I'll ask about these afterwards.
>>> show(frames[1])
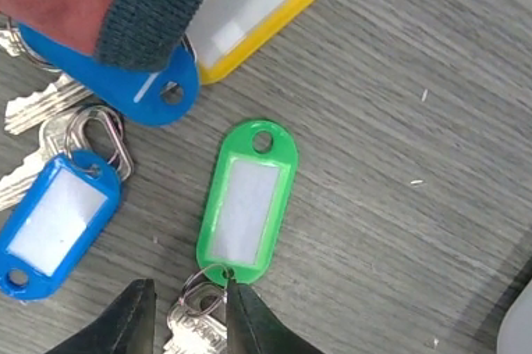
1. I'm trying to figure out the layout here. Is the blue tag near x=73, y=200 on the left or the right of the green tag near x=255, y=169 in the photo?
Left
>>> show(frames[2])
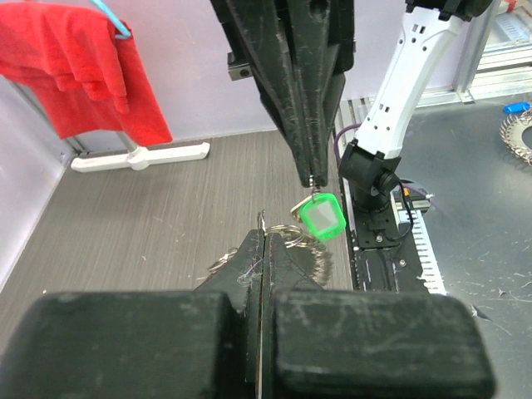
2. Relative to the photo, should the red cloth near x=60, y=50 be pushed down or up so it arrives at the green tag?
Down
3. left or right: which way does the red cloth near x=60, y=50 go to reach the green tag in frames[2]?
Right
